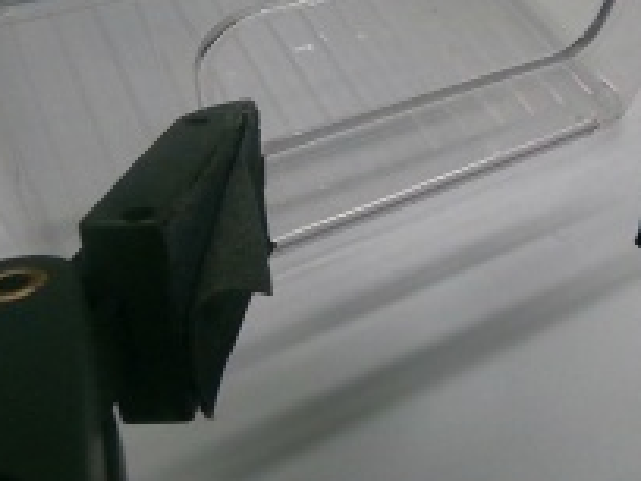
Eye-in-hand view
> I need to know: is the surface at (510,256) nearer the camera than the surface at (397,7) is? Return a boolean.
true
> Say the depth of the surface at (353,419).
Maybe 14.0 centimeters.
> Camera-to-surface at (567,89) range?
About 18.9 centimeters from the camera.
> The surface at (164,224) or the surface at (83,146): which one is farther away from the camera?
The farther one is the surface at (83,146).
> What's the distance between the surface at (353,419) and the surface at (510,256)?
Roughly 5.4 centimeters.
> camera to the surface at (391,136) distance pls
Roughly 17.7 centimeters from the viewpoint.
